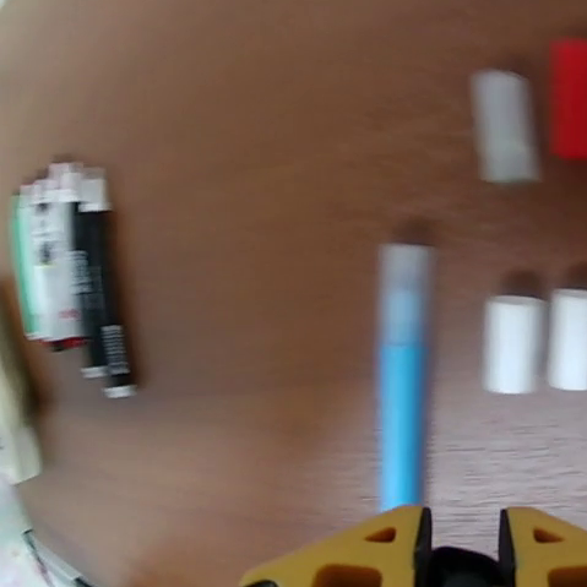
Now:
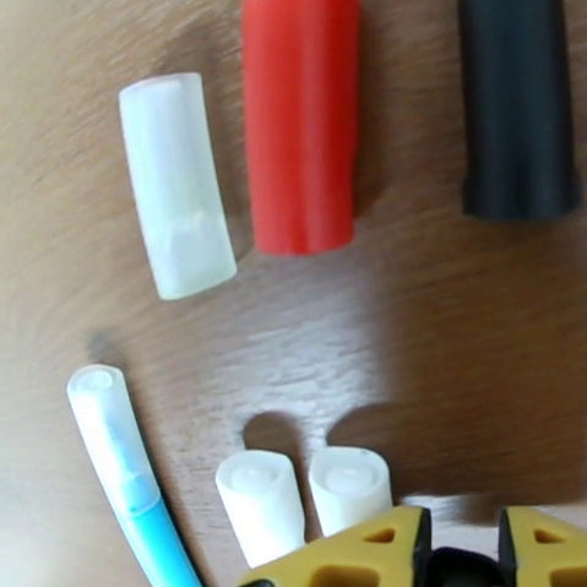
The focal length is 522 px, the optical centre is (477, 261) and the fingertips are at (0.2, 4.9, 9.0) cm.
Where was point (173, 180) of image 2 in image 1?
[512, 121]
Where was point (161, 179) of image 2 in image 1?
[504, 120]
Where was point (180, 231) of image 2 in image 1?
[513, 145]
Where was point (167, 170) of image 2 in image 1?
[508, 116]
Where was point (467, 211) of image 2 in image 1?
out of view
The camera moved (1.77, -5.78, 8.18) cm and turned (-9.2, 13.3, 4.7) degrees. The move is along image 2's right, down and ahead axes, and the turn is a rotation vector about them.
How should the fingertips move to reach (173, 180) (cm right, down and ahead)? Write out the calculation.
Match in image 1: (512, 121)
Lens distortion: too large to triangulate
Estimated depth ≈ 7.3 cm
Right of the camera ≈ -5.0 cm
Down from the camera ≈ -1.3 cm
From the fingertips = (right, down, depth) - fingertips = (-5.0, -1.3, 7.3) - (0.2, 4.9, 9.0) = (-5.2, -6.2, -1.7) cm
If I closed now, would that point be between the fingertips? no
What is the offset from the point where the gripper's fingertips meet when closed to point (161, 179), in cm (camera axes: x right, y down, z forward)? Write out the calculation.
Match in image 1: (504, 120)
Lens distortion: too large to triangulate
Estimated depth ≈ 7.2 cm
Right of the camera ≈ -5.2 cm
Down from the camera ≈ -1.3 cm
From the fingertips = (right, down, depth) - fingertips = (-5.2, -1.3, 7.2) - (0.2, 4.9, 9.0) = (-5.4, -6.2, -1.8) cm
If I closed now, would that point be between the fingertips? no
